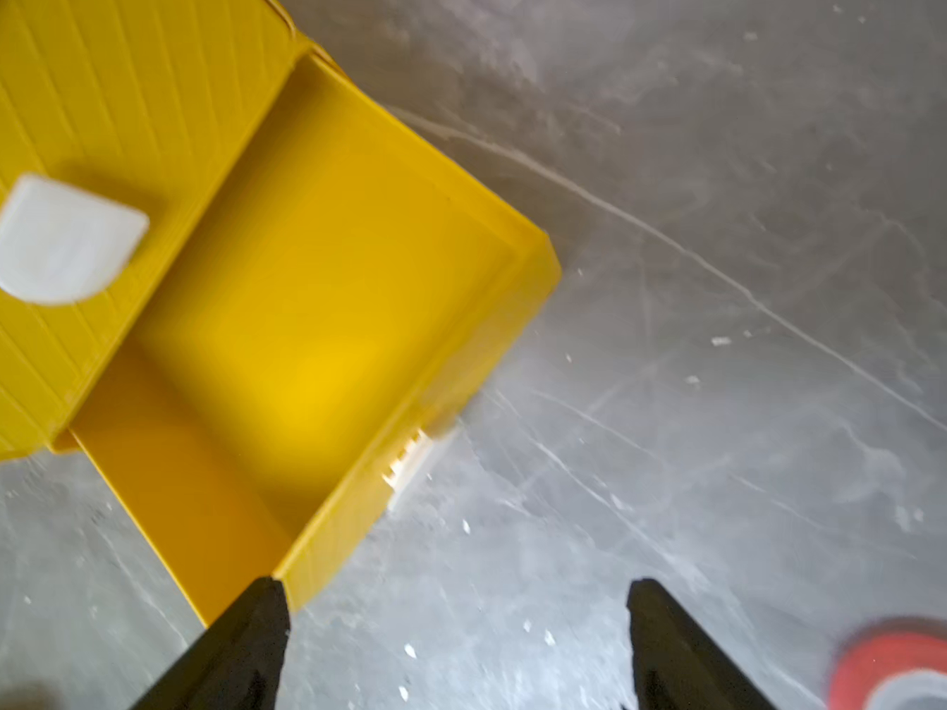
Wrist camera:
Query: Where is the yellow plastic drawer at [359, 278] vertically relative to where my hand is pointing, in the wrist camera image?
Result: Up: 0.4 centimetres.
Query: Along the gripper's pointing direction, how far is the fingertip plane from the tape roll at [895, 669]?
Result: ~3.2 centimetres.
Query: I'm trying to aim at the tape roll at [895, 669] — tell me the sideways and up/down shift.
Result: Right: 14.6 centimetres, down: 7.4 centimetres.
